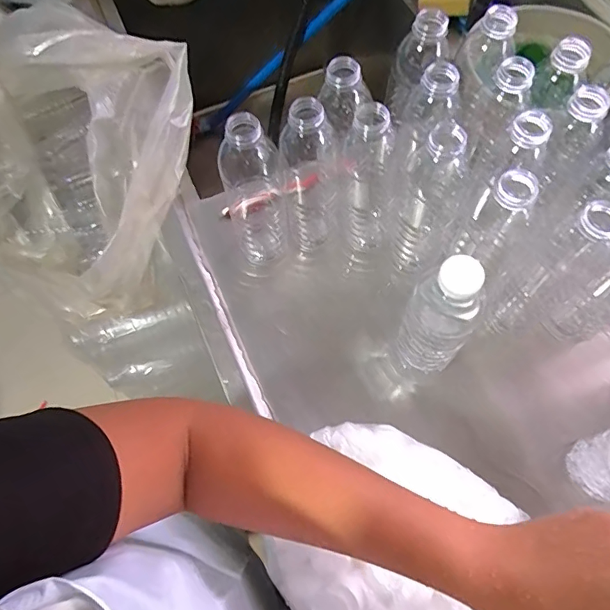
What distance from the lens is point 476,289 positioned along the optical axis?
1.127 ft

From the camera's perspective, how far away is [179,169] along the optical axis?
635 mm

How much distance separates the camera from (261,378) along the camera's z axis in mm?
550

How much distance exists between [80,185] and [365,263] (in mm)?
730

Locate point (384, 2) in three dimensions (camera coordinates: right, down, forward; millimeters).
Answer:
(165, -626, 995)

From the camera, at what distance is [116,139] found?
2.222 ft

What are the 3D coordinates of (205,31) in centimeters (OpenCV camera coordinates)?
(-18.6, -51.2, 89.8)

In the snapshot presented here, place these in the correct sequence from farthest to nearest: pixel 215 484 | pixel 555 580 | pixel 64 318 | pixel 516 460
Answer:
pixel 64 318 > pixel 516 460 > pixel 215 484 > pixel 555 580

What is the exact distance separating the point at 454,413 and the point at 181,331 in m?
0.47

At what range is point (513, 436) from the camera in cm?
50.9

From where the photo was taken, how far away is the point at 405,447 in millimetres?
438

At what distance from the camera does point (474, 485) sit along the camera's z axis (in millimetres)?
432

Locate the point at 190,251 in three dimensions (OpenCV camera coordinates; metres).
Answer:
(-0.132, -0.062, 0.554)

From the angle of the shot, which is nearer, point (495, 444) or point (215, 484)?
point (215, 484)

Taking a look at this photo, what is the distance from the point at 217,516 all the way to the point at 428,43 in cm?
46.2

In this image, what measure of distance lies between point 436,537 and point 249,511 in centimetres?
12.0

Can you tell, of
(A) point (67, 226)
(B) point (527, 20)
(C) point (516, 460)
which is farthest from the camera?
(A) point (67, 226)

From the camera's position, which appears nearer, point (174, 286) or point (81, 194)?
point (174, 286)

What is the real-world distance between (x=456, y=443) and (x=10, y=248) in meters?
0.86

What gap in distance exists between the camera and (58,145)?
39.05 inches

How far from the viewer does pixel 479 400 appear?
51.7cm

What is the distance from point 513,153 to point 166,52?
19.55 inches

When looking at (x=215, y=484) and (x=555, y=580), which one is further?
(x=215, y=484)
